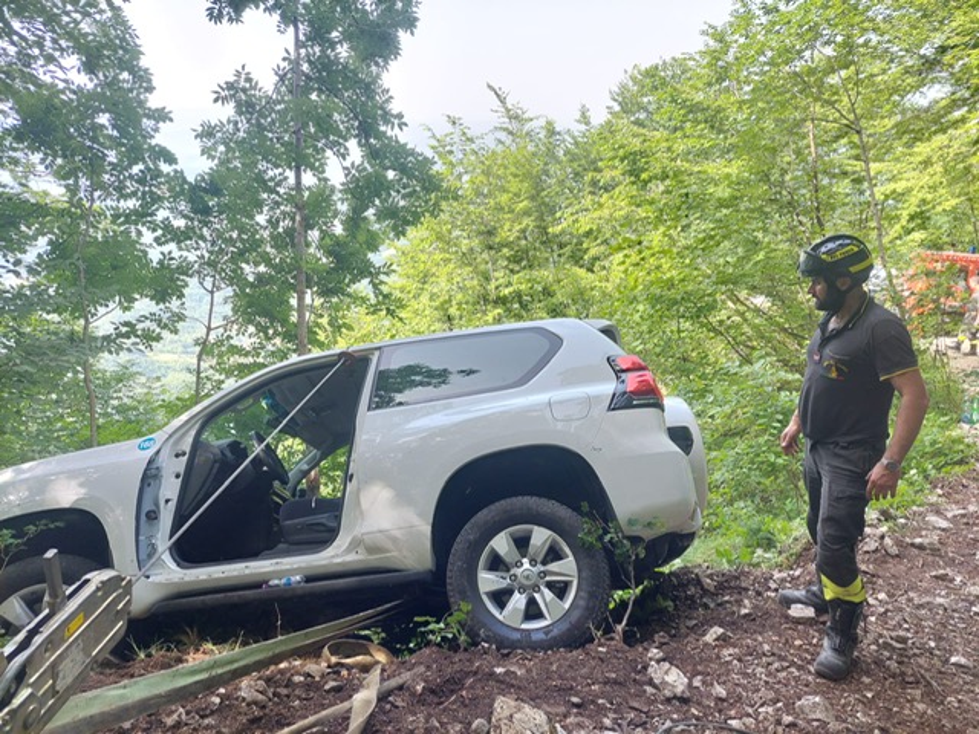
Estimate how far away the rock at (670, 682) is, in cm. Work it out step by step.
Endpoints: (653, 661), (684, 698)
Actual span ~ 20.2 cm
Span in pixels = sqrt((684 - 653)**2 + (698 - 661)**2) = 48 px
Focal length ~ 620 px
Depth = focal length * actual span / span in pixels = 620 * 20.2 / 48 = 260.9 cm
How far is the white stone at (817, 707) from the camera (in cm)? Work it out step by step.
Endpoints: (795, 707), (834, 713)
Actual span ~ 15.1 cm
Span in pixels = sqrt((834 - 795)**2 + (713 - 707)**2) = 39 px
Depth = focal length * actual span / span in pixels = 620 * 15.1 / 39 = 240.1 cm
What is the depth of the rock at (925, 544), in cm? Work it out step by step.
Endpoints: (906, 543), (939, 543)
Actual span ~ 22.8 cm
Span in pixels = 939 - 906 = 33 px
Depth = focal length * actual span / span in pixels = 620 * 22.8 / 33 = 428.4 cm
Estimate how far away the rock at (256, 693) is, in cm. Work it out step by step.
Endpoints: (238, 693), (270, 693)
Actual span ~ 12.9 cm
Span in pixels = 270 - 238 = 32 px
Depth = focal length * actual span / span in pixels = 620 * 12.9 / 32 = 249.9 cm
